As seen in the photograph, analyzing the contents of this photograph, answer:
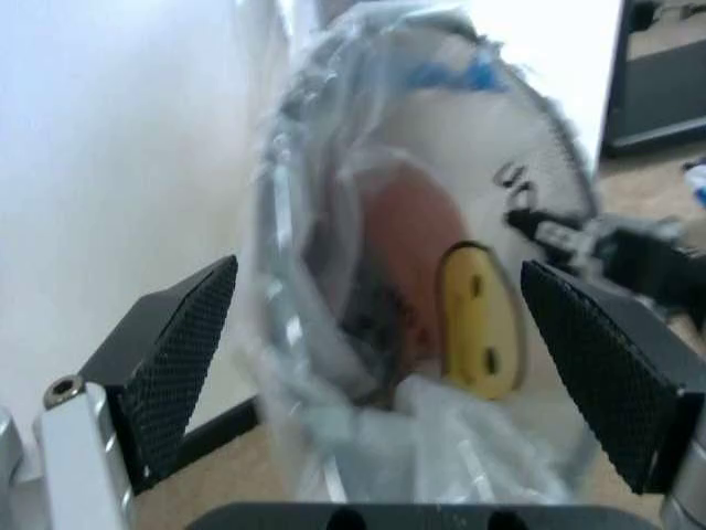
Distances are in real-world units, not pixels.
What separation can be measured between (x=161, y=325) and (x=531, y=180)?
26.5 cm

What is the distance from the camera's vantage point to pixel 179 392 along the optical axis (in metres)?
0.092

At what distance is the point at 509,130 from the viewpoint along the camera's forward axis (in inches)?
10.40

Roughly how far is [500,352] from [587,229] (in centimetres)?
9.6

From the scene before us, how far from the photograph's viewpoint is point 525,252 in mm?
280

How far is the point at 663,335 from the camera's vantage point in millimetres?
80

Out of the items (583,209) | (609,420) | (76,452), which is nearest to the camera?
(76,452)

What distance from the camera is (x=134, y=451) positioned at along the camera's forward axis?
0.075m

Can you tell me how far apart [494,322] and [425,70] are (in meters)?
0.161

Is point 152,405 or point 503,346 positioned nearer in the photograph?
point 152,405

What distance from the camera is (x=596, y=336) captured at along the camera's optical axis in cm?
8.7

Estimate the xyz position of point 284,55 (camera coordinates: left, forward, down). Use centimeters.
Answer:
(7.5, 39.3, -17.7)

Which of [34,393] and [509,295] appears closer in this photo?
[509,295]

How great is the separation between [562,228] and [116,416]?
0.275 m

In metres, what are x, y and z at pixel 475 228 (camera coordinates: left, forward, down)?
(-0.107, 0.305, -0.026)

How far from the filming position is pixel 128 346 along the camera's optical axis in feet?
0.264

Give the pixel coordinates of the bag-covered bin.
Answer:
[385,277]

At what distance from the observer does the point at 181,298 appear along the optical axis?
9.6 centimetres
